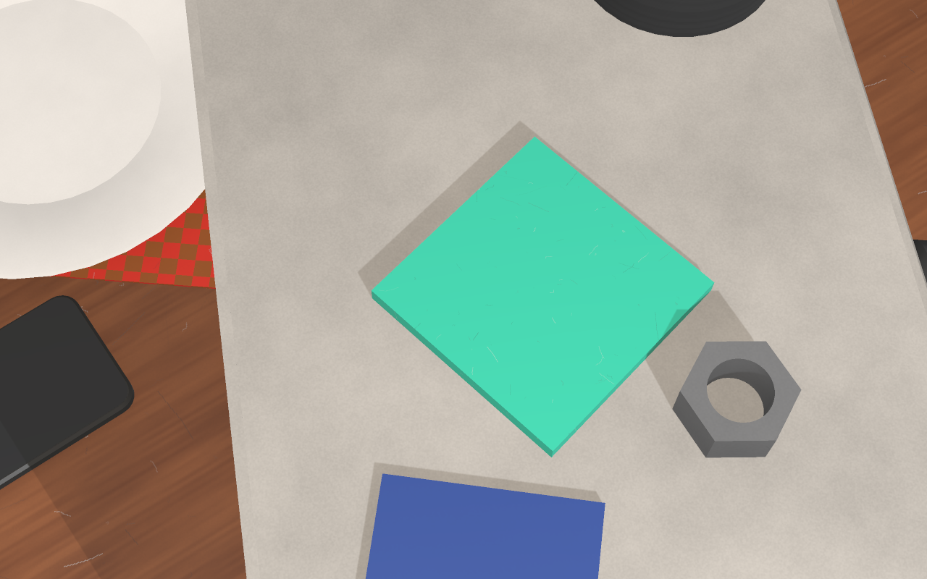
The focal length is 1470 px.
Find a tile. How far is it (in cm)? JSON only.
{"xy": [542, 294], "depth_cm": 47.1}
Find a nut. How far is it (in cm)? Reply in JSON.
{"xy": [749, 370], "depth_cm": 45.8}
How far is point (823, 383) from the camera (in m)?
0.467
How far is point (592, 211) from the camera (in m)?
0.484
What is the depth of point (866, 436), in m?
0.460
